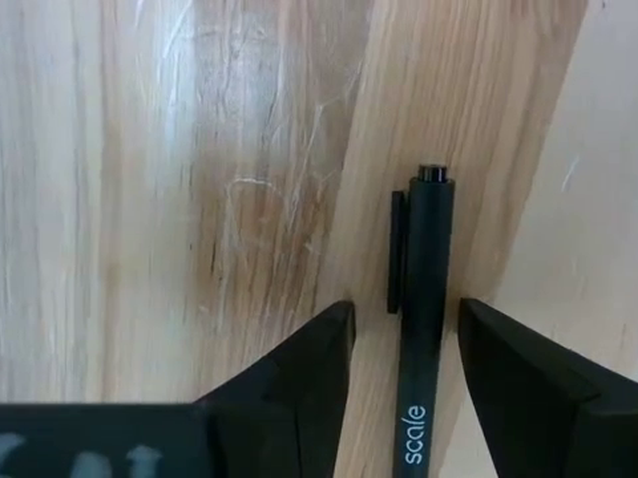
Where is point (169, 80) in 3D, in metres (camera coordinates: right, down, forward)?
(-0.031, -0.033, 0.093)

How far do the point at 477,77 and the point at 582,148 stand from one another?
0.03 metres

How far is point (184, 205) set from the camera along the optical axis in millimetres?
101

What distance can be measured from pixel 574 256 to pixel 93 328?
11.9 centimetres

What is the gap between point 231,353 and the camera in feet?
0.36

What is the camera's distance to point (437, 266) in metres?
0.09

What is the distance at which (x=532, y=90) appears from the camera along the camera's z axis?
0.09m

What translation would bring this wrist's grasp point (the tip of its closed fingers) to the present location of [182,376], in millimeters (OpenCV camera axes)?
(-56, 15, 6)

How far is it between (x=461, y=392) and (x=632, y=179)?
66 millimetres

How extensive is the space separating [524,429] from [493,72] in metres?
0.07

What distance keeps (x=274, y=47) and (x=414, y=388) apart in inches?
3.28

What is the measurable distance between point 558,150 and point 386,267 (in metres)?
0.05

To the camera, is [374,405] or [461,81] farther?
[374,405]

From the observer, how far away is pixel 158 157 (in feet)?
0.32

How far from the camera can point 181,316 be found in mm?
109

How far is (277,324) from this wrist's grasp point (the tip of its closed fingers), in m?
0.03

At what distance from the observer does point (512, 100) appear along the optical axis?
0.09m

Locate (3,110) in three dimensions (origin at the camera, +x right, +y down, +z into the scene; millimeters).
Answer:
(-67, -27, 98)

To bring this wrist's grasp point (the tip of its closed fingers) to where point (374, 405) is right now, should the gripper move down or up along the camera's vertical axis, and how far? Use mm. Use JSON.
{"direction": "down", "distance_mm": 24}

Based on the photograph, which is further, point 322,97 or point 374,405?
point 374,405

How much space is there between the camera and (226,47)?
9.0cm

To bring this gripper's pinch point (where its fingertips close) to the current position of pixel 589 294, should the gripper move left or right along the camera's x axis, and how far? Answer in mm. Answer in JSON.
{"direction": "right", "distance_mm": 46}

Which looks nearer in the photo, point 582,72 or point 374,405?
point 582,72

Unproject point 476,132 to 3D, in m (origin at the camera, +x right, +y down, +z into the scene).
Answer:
(0.034, -0.023, 0.091)

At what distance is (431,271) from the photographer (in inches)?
3.71
